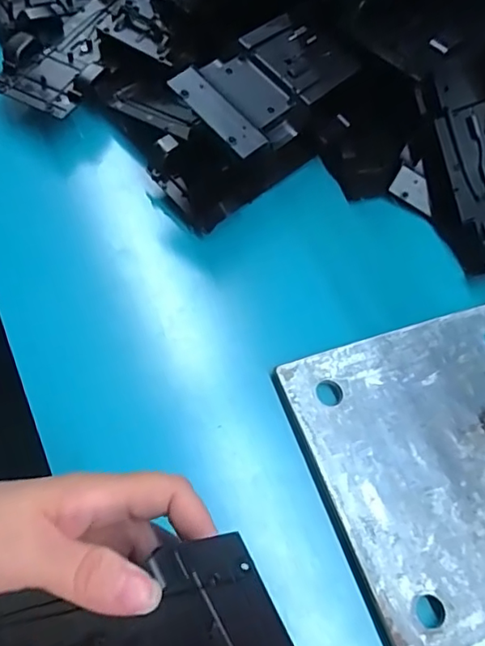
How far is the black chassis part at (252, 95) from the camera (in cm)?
36.9
